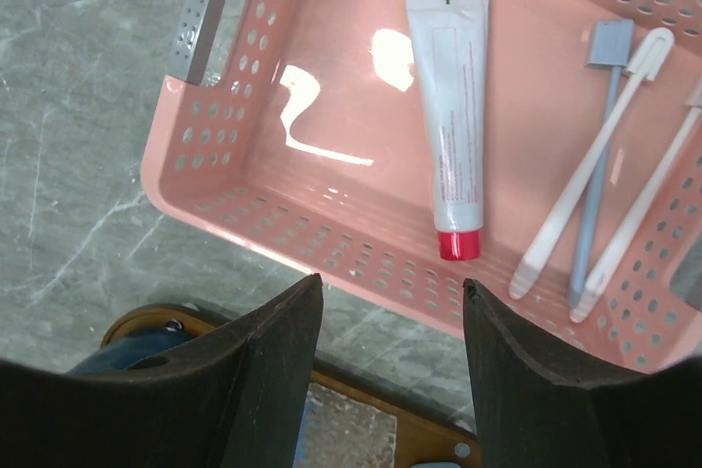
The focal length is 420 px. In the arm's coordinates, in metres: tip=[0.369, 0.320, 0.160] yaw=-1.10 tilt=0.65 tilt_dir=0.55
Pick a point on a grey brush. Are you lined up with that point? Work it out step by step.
Grey brush: at (609, 44)
Where the gripper would land if it went straight down: (412, 213)
Error right in the image: about 0.116 m
Error up in the image: about 0.105 m
Image right, in the arm's axes = (cos(yaw), sin(yaw)) = (cos(-1.10), sin(-1.10)) = (0.454, -0.891)
Image up, in the arm's axes = (-sin(yaw), cos(yaw)) = (0.891, 0.454)
Move = error right * image right + error up * image up = 0.116 * (0.454, -0.891) + 0.105 * (0.891, 0.454) = (0.146, -0.056) m
Goal = tip + move = (0.369, 0.320) + (0.146, -0.056) = (0.515, 0.264) m
Distance to move = sqrt(0.146^2 + (-0.056)^2) = 0.156 m
Lined up (within 0.02 m)? 0.156 >= 0.02, so no
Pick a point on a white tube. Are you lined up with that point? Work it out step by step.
White tube: at (453, 127)
Where the gripper would land if it went straight down: (412, 213)
Error right in the image: about 0.025 m
Error up in the image: about 0.057 m
Image right, in the arm's axes = (cos(yaw), sin(yaw)) = (cos(-1.10), sin(-1.10)) = (0.454, -0.891)
Image up, in the arm's axes = (-sin(yaw), cos(yaw)) = (0.891, 0.454)
Move = error right * image right + error up * image up = 0.025 * (0.454, -0.891) + 0.057 * (0.891, 0.454) = (0.062, 0.004) m
Goal = tip + move = (0.369, 0.320) + (0.062, 0.004) = (0.431, 0.324) m
Distance to move = sqrt(0.062^2 + 0.004^2) = 0.062 m
Lined up (within 0.02 m)? 0.062 >= 0.02, so no
